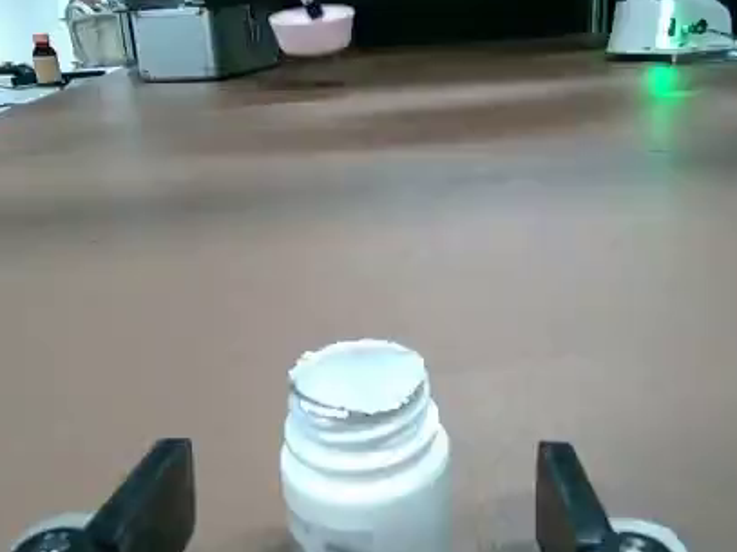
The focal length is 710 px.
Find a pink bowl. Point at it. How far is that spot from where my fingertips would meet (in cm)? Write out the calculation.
Where the fingertips would meet: pixel (368, 458), depth: about 15.6 cm
Pink bowl: pixel (299, 35), depth: about 90.1 cm
Forward = object depth - fingertip depth = 90.1 - 15.6 = 74.5 cm
Right of the fingertips: about -12.7 cm
Down from the fingertips: about -30.2 cm
Total distance = sqrt(forward^2 + right^2 + down^2) = sqrt(74.5^2 + (-12.7)^2 + (-30.2)^2) = 81.4 cm
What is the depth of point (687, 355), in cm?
24.3
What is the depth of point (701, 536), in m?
0.163
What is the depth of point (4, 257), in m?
0.378
